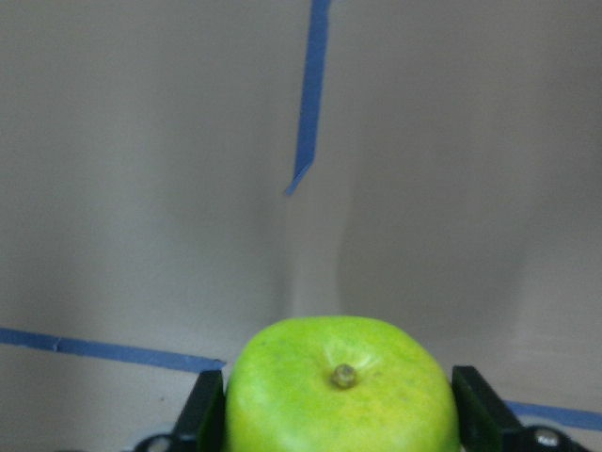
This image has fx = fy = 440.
Looking at point <293, 420> and point <455, 94>, the camera sits closer to point <293, 420>.
Point <47, 253> appears at a camera distance of 252 millimeters.
The estimated depth of point <504, 419> from the camera is 114 millimeters.
